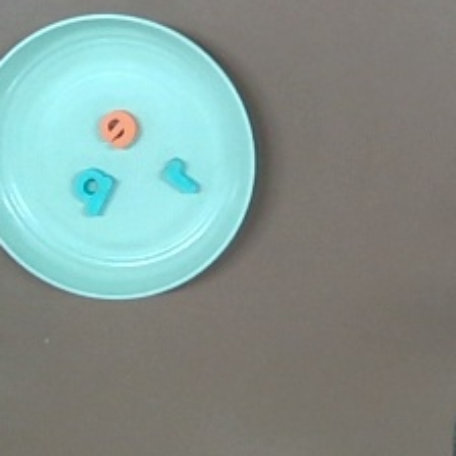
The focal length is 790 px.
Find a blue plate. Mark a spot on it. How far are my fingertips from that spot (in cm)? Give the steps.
Where the fingertips would meet: pixel (230, 432), depth ~ 16.4 cm
Blue plate: pixel (106, 222), depth ~ 56.8 cm
Forward = object depth - fingertip depth = 56.8 - 16.4 = 40.4 cm
Right of the fingertips ~ -11.5 cm
Down from the fingertips ~ -0.4 cm
Straight-line distance = sqrt(forward**2 + right**2 + down**2) = sqrt(40.4**2 + (-11.5)**2 + (-0.4)**2) = 42.0 cm
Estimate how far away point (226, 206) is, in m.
0.56
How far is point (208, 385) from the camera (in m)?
0.59
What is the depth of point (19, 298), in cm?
58.4
